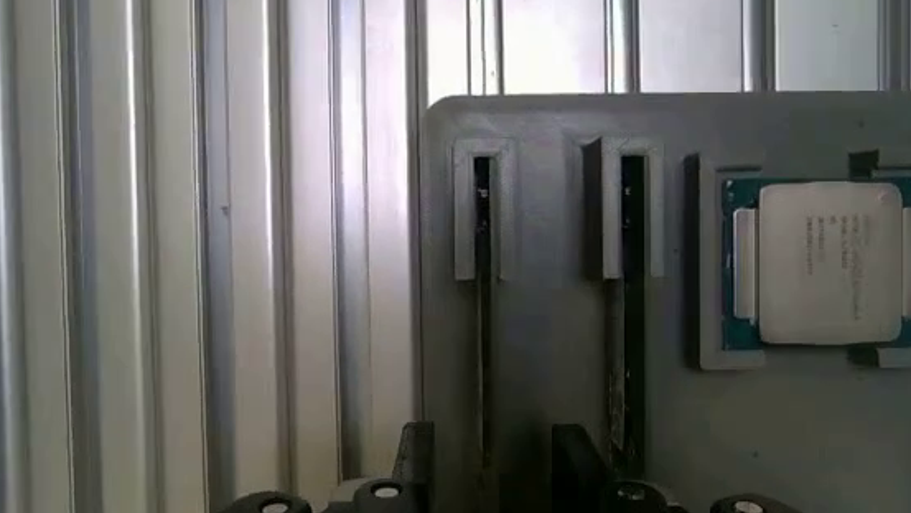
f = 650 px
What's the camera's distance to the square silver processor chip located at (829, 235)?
0.167 metres
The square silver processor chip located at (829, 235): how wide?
0.038 metres
